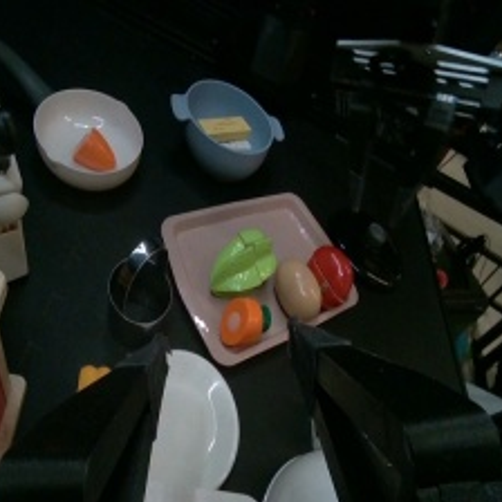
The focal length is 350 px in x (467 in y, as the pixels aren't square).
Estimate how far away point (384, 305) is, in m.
0.50
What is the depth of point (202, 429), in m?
0.32
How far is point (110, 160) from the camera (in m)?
0.43
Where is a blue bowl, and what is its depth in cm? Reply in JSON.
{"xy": [227, 162], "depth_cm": 47.5}
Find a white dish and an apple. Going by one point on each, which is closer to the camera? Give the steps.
White dish: at (200, 440), depth ≈ 31.5 cm
Apple: at (332, 274), depth ≈ 43.1 cm
Comparison: 31.5 < 43.1
Answer: white dish
